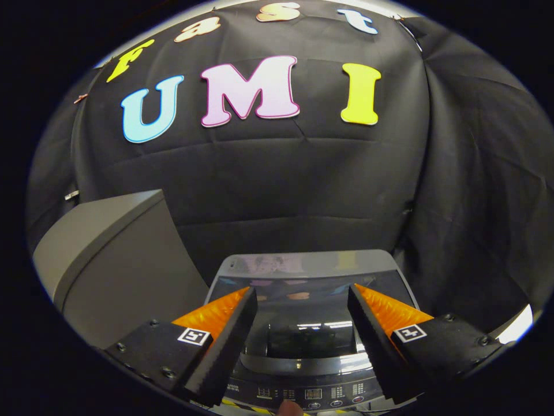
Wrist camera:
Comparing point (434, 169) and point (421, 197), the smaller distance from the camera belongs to point (434, 169).
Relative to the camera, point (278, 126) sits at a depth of 622 mm.
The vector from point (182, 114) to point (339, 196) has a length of 746 mm.
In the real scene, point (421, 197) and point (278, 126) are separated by 706 mm, point to point.
